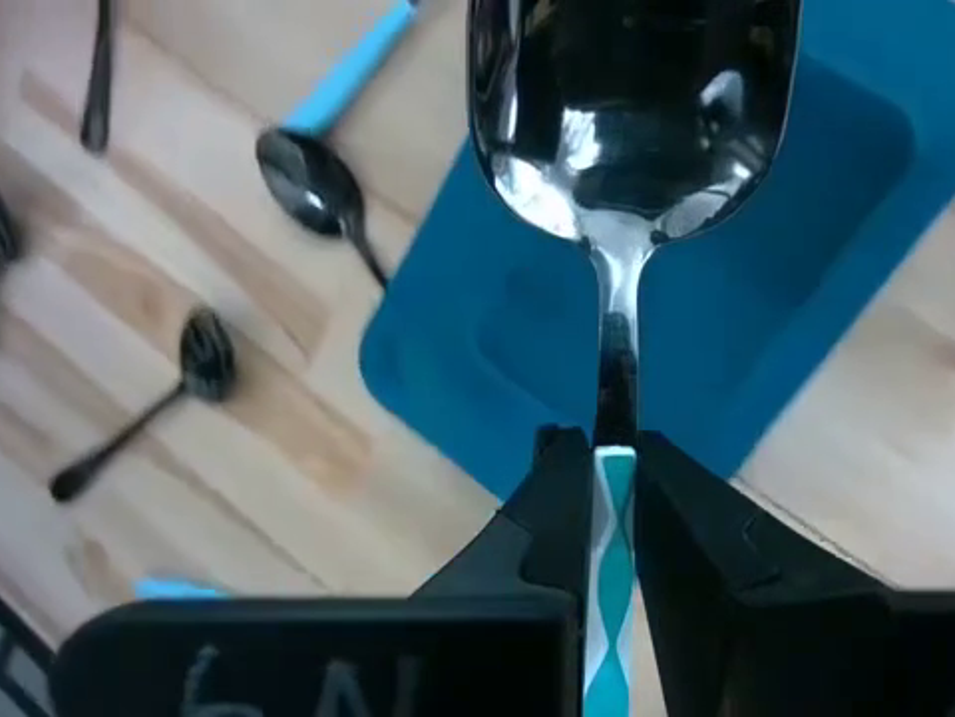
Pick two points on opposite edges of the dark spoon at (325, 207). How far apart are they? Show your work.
Actual size ≈ 3.0 cm
Edge pixels: (307, 226), (355, 178)
Size in pixels = √((355 - 307)² + (226 - 178)²) = 68 px
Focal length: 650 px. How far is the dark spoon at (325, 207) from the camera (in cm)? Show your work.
Distance from the camera = focal length · actual size / size in pixels = 650 · 3.0 / 68 = 28.7 cm
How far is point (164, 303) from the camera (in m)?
0.341
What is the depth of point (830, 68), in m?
0.221
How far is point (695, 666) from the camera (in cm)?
7.0
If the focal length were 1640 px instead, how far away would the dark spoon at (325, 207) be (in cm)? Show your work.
Distance from the camera = focal length · actual size / size in pixels = 1640 · 3.0 / 68 = 72.4 cm
